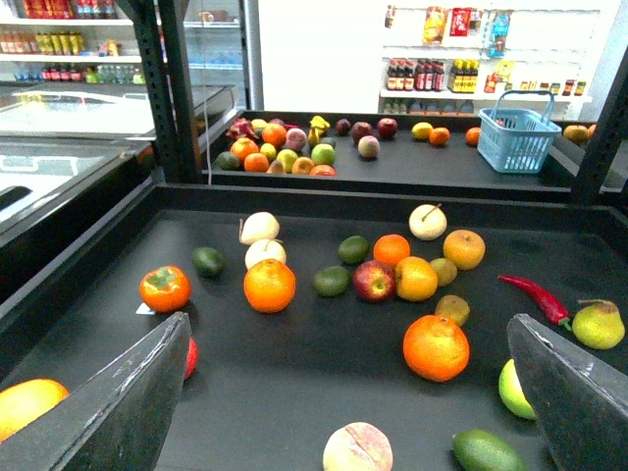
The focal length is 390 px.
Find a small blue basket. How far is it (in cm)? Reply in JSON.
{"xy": [518, 138], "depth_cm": 152.2}
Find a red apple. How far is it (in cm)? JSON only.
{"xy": [373, 282], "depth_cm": 75.6}
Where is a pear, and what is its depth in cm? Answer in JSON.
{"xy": [599, 325], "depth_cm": 66.0}
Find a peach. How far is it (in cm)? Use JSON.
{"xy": [356, 449], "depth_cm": 46.1}
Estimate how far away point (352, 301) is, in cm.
78.6
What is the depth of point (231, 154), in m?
1.499
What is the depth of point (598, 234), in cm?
103.7
